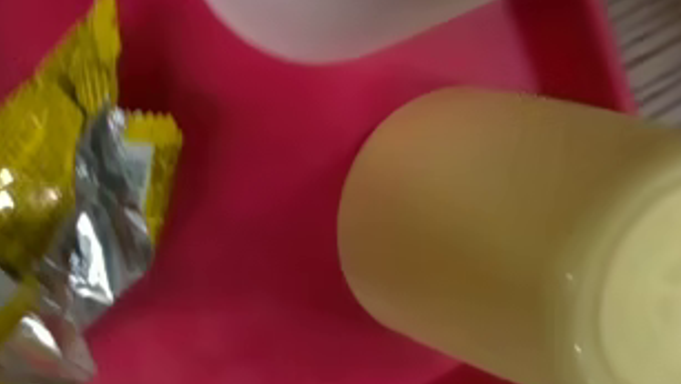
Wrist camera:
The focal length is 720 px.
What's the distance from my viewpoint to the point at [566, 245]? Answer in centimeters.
The camera is 13.7 cm from the point at [566, 245].
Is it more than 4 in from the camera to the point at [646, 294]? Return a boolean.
true
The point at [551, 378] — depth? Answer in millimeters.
I'd say 142 mm.
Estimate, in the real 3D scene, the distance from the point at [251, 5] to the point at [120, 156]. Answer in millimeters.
Around 46 mm.
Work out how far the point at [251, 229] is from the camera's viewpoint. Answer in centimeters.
That's 19.9 cm.
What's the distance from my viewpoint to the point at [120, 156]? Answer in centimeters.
15.5 cm.
